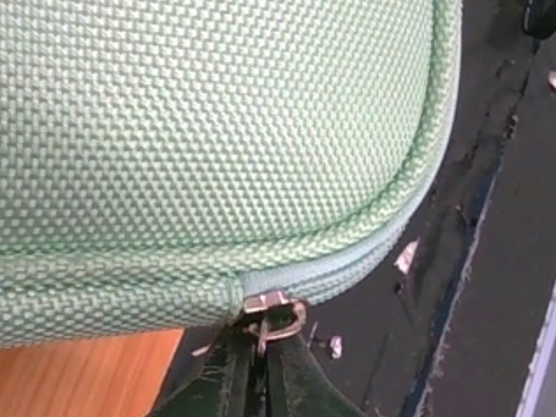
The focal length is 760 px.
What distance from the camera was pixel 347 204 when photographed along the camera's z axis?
129 mm

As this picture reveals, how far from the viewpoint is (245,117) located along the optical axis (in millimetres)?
116

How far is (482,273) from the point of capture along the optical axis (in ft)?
0.944

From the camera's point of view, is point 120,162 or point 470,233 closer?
point 120,162

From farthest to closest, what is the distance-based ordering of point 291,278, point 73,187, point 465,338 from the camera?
point 465,338 > point 291,278 > point 73,187

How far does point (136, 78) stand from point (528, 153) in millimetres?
232

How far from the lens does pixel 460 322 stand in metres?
0.279

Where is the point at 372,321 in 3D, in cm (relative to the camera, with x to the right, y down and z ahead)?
(3.2, 3.8, 25.6)

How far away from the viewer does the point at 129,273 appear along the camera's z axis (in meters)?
0.107

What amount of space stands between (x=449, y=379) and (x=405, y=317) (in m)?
0.032

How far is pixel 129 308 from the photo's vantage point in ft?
0.351

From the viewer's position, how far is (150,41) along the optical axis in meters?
0.108

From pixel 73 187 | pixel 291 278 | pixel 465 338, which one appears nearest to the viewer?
pixel 73 187

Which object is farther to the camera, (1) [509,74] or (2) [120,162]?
(1) [509,74]

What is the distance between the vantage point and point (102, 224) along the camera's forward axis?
0.345 ft

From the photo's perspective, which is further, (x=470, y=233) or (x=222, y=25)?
(x=470, y=233)

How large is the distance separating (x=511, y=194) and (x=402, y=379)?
0.287 ft

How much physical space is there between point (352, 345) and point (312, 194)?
13.7cm

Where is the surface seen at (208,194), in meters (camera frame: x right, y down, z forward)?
(-0.010, -0.002, 0.113)

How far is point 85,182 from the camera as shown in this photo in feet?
0.339

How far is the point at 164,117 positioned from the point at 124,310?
2.8 centimetres

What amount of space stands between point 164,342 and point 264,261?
0.330 feet

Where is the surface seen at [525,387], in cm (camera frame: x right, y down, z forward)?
(9.8, 7.2, 30.1)
